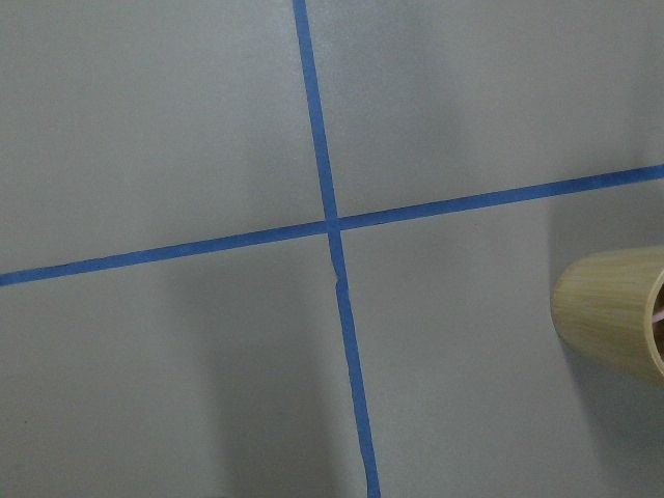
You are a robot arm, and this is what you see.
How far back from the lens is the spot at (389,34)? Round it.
I'd estimate 38 cm.
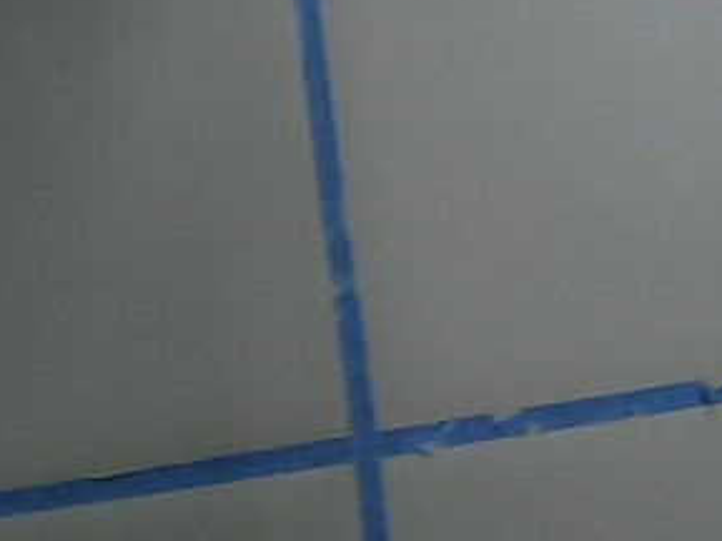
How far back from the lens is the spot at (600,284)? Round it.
I'd estimate 43 cm.
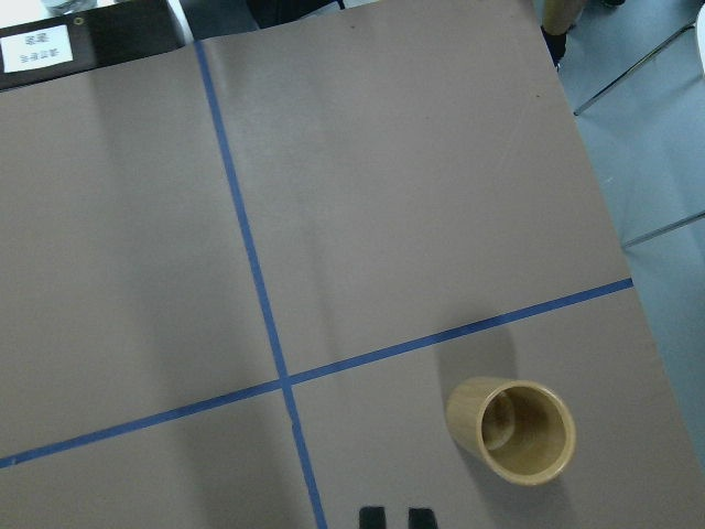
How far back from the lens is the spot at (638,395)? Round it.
I'd estimate 55 cm.
